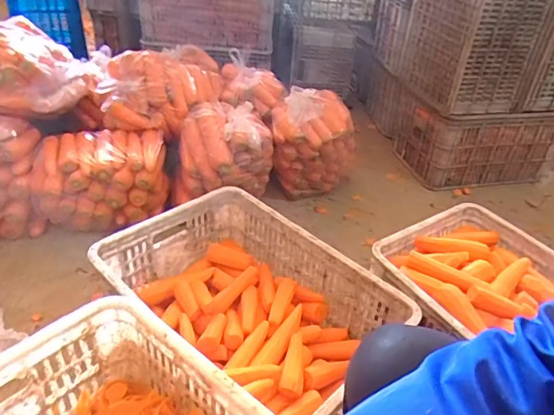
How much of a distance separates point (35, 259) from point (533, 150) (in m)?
1.612

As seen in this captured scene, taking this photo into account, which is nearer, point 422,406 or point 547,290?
point 422,406

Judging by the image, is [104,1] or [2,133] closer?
[2,133]

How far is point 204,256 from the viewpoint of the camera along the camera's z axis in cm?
107.0

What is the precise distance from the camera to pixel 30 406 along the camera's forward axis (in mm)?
665

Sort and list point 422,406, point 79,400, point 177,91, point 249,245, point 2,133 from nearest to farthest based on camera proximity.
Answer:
point 422,406, point 79,400, point 249,245, point 2,133, point 177,91

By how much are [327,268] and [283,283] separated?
96 millimetres

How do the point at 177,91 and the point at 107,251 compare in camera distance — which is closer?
the point at 107,251

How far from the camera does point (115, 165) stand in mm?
1244

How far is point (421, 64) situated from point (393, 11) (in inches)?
28.33

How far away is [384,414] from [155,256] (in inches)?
29.41

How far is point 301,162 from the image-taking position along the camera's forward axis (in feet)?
4.635

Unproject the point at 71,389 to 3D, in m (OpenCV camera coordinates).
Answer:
(-0.306, 0.272, 0.712)

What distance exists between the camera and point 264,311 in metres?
0.929

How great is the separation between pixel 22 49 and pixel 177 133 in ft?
1.434

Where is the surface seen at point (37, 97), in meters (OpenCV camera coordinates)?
(-0.661, -0.304, 1.323)

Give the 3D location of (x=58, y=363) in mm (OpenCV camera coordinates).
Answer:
(-307, 220, 674)

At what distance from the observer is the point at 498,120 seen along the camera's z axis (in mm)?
1507

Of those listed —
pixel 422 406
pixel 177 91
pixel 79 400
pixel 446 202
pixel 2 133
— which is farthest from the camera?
pixel 446 202

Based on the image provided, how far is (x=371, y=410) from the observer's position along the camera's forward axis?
0.326m

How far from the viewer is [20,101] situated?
1313 millimetres

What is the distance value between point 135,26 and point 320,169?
1.306 metres

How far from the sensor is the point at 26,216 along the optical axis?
129.9 cm
